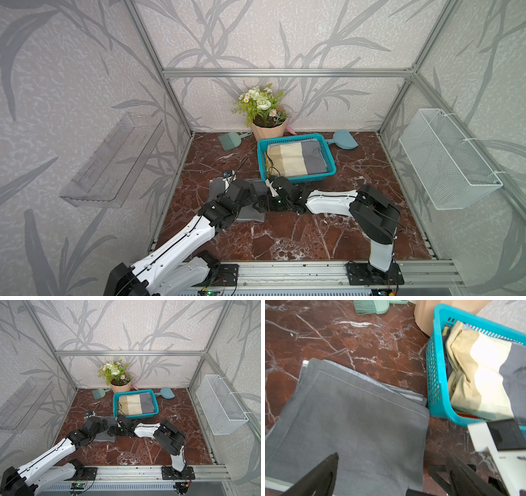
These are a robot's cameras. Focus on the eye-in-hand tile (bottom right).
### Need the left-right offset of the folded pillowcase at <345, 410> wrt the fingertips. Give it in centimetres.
left by 9.5 centimeters

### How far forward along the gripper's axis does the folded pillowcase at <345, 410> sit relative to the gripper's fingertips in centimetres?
around 13.1 centimeters

